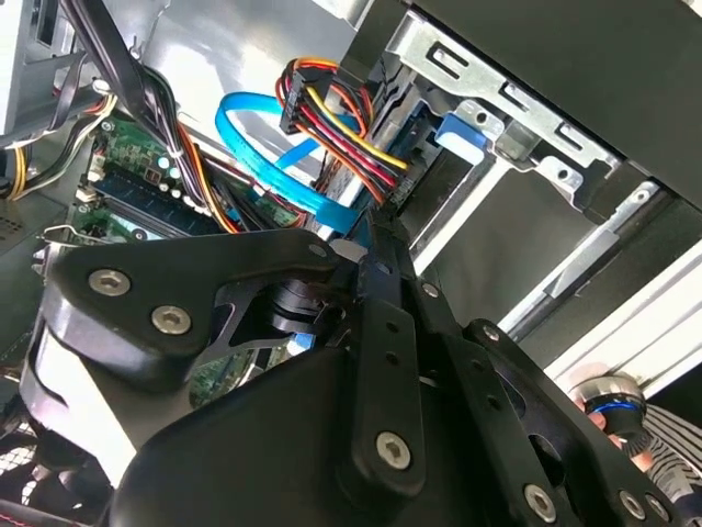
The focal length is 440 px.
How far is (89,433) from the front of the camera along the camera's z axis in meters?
0.07

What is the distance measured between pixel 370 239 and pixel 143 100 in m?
0.14

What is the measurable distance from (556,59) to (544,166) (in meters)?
0.04

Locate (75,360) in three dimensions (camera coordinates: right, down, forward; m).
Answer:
(-0.044, 0.016, 0.069)

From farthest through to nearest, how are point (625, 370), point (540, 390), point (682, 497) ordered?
point (682, 497) > point (625, 370) > point (540, 390)

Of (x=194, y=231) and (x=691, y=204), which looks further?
(x=194, y=231)

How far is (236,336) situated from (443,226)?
9.3 centimetres

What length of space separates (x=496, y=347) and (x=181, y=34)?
10.83 inches

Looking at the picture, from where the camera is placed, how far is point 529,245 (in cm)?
20.4

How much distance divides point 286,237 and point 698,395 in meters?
0.81

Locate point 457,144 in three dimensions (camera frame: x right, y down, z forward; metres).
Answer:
(0.036, -0.038, 0.143)

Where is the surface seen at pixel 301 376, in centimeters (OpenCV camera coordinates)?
(-0.9, 2.1, 8.1)

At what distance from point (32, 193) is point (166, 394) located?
33.9 centimetres

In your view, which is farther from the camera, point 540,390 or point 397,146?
point 397,146

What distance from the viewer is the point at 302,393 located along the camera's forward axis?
77mm

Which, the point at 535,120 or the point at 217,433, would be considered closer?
the point at 217,433

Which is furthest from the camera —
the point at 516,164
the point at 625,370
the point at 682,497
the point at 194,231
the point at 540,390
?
the point at 682,497

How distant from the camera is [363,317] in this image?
0.305 ft

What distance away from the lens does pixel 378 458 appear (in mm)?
63

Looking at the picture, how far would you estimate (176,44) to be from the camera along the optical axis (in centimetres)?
27.9

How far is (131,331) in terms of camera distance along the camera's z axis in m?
0.07

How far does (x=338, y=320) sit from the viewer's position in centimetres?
11.5

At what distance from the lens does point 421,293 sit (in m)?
0.13
